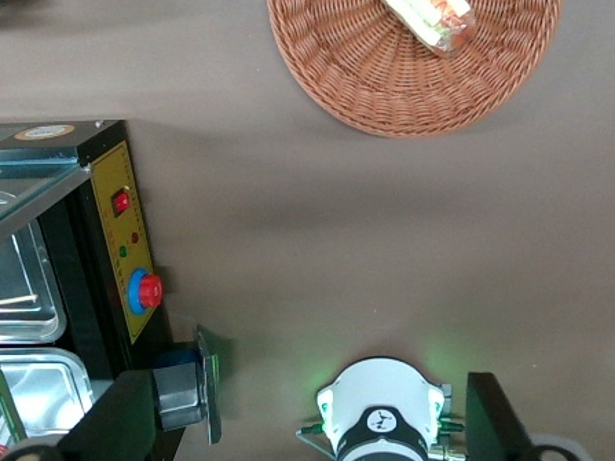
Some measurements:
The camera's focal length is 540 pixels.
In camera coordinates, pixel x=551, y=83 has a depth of 585 mm.
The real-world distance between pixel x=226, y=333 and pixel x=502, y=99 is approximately 497 mm.
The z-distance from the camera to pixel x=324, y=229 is 699 mm.
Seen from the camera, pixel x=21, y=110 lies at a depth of 673 mm.
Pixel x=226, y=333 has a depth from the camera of 790 mm.
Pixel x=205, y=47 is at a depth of 614 mm.
